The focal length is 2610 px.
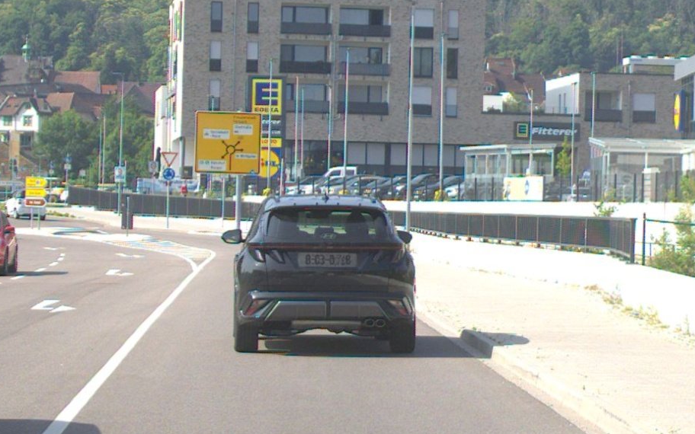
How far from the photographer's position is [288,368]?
2378 cm

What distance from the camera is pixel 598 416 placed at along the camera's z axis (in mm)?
18831

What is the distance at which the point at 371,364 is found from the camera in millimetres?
24500

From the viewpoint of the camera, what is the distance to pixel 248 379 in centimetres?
2233

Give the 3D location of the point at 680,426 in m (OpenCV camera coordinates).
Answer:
(2.12, 1.32, 16.59)

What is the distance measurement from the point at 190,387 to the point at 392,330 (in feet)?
18.4

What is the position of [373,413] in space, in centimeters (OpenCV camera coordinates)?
(19, 141, 1884)

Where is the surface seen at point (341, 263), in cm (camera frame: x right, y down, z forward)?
(-6, 45, 2573)

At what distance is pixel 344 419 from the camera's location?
18.4 metres

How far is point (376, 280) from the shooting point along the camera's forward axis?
25.9 metres

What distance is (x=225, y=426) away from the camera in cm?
1764

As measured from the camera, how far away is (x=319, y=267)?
25.8 metres

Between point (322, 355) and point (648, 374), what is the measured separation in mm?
5245

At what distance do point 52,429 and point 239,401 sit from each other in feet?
8.56

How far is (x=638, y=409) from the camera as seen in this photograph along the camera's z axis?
17983 millimetres

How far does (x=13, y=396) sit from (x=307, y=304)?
5.96m
